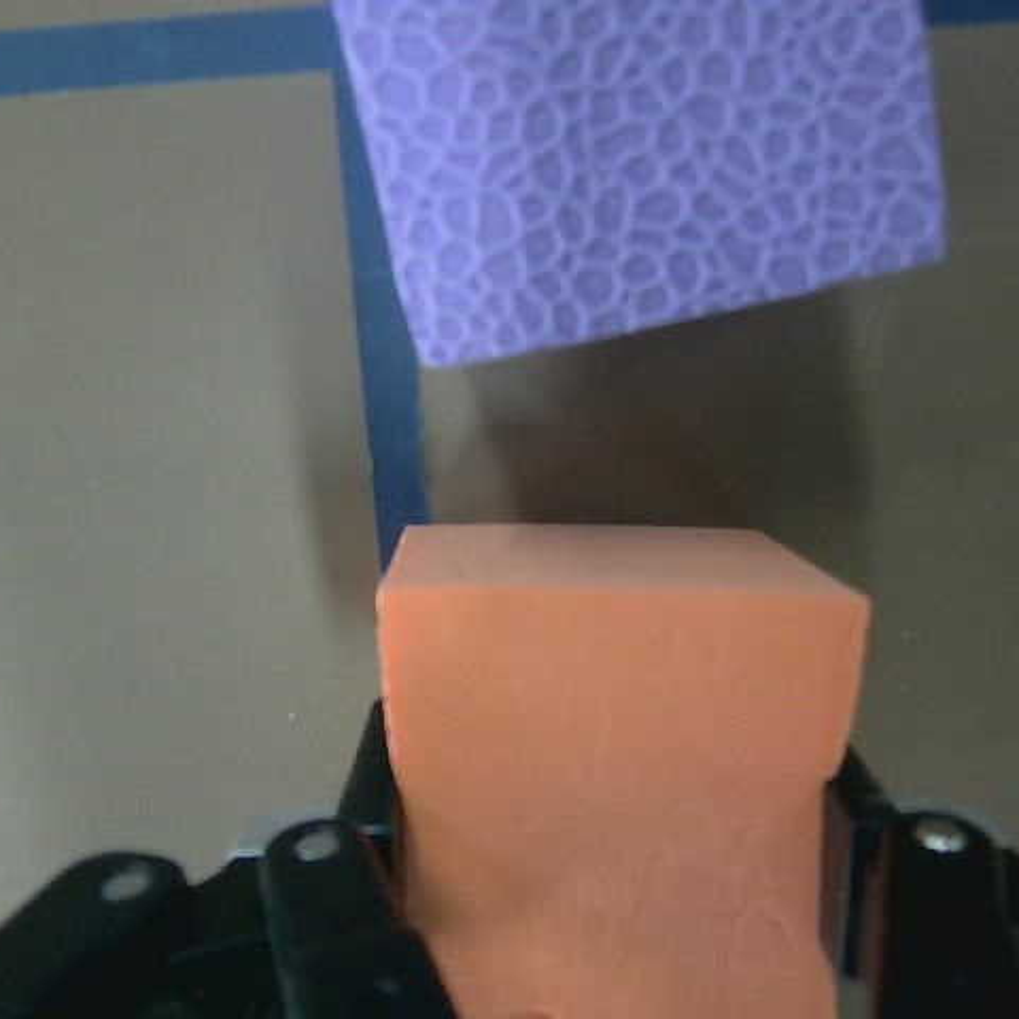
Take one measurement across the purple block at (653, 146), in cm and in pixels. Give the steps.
Real size ~ 5.8 cm
Opposite edges: (376, 186), (935, 106)
Apparent size = sqrt((935 - 376)**2 + (186 - 106)**2) = 565 px
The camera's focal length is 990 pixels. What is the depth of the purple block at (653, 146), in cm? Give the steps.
Depth = focal length * real size / apparent size = 990 * 5.8 / 565 = 10.2 cm
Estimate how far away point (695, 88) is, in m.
0.101
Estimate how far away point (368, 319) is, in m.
0.173
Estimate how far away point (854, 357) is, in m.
0.173
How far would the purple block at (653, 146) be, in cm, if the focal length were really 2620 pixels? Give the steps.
Depth = focal length * real size / apparent size = 2620 * 5.8 / 565 = 26.9 cm
